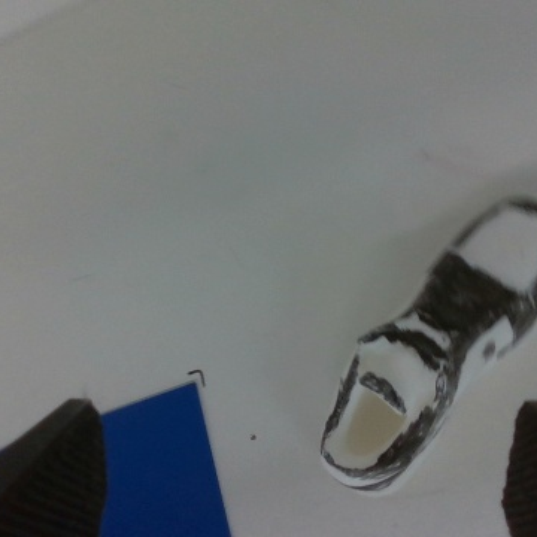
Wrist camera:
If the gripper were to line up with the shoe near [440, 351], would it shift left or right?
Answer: right
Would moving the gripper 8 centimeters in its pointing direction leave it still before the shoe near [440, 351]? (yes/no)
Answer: yes
